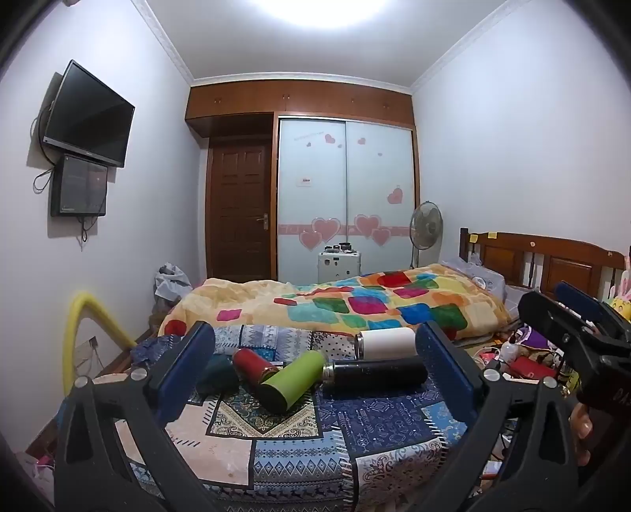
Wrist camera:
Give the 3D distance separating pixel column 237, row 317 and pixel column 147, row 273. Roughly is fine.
1.3 metres

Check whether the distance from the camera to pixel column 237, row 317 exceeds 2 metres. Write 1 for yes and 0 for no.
0

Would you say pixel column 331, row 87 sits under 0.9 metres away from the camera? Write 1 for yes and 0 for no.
0

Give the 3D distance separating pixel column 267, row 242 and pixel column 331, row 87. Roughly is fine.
2.0 metres

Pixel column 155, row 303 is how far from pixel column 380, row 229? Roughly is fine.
2.2 metres

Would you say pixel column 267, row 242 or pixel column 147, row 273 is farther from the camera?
pixel column 267, row 242

